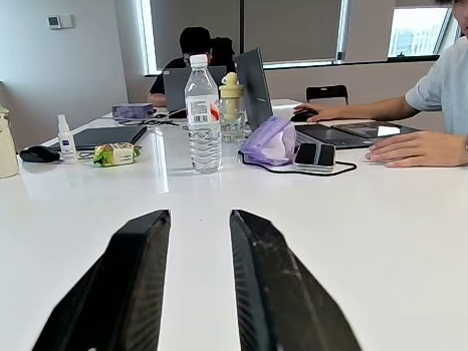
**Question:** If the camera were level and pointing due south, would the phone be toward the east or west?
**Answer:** west

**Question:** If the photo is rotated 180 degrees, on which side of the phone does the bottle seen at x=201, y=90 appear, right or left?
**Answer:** right

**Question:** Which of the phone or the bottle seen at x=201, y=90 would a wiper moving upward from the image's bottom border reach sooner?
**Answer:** the phone

